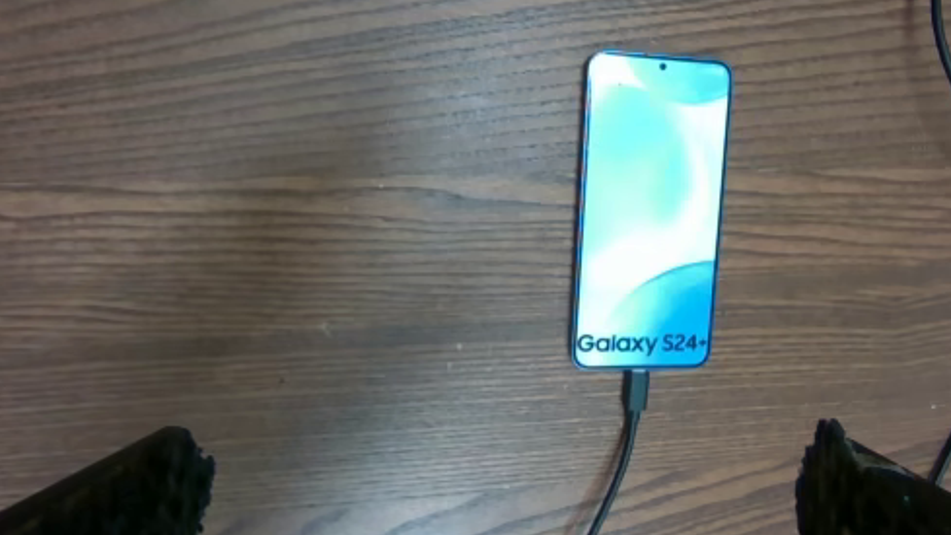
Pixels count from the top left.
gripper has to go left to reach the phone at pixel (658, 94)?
No.
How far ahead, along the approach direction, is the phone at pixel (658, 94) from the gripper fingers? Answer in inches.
9.5in.
